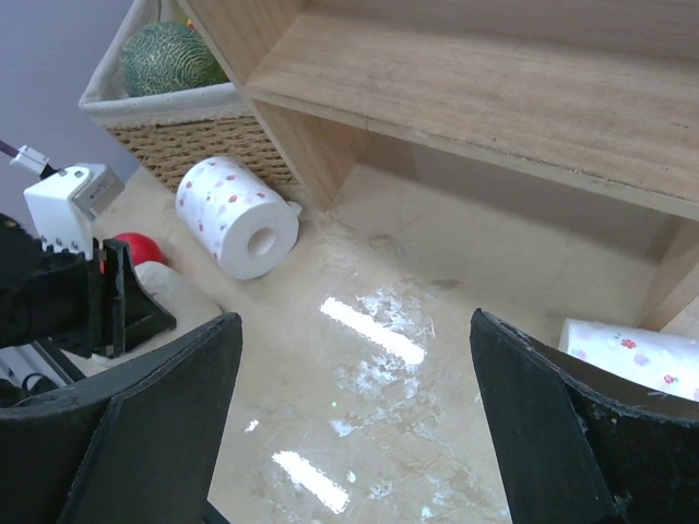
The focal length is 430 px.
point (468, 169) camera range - 53.5 centimetres
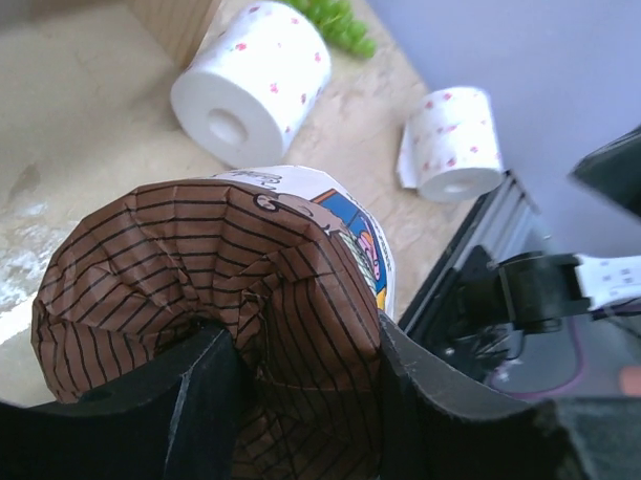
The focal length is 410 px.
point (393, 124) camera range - 58.2 centimetres
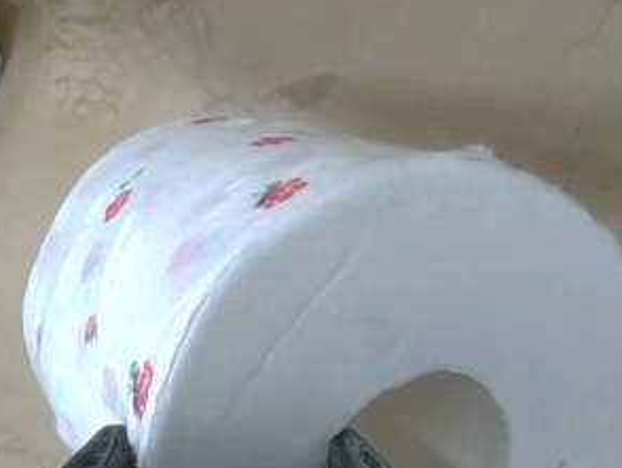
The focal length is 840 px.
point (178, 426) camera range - 12.2 centimetres
